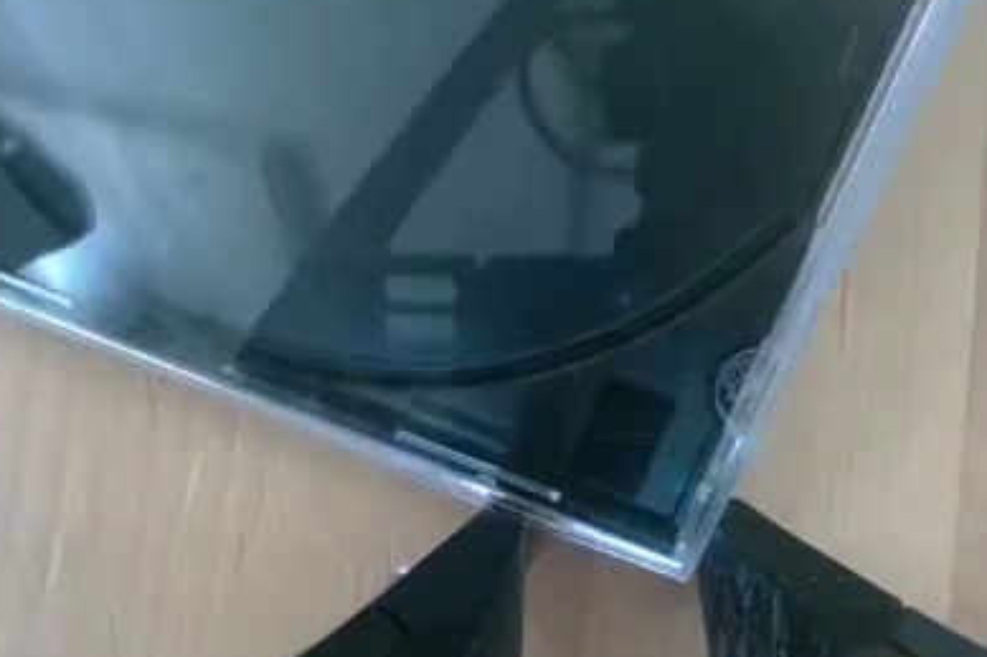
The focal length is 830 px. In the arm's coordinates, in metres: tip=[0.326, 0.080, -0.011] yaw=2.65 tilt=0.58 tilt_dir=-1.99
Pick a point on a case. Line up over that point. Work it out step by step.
Case: pixel (445, 201)
Where the gripper would land: (615, 563)
Gap right in the image: about -0.022 m
Gap up in the image: about 0.048 m
Image right, in the arm's axes = (cos(yaw), sin(yaw)) = (cos(2.65), sin(2.65)) = (-0.882, 0.472)
Image up, in the arm's axes = (-sin(yaw), cos(yaw)) = (-0.472, -0.882)
Move = gap right * image right + gap up * image up = -0.022 * (-0.882, 0.472) + 0.048 * (-0.472, -0.882) = (-0.003, -0.053) m
New position = tip + move = (0.326, 0.080) + (-0.003, -0.053) = (0.323, 0.027) m
Length of the move = sqrt((-0.003)^2 + (-0.053)^2) = 0.053 m
Already lined up (within 0.02 m)? 0.053 >= 0.02, so no
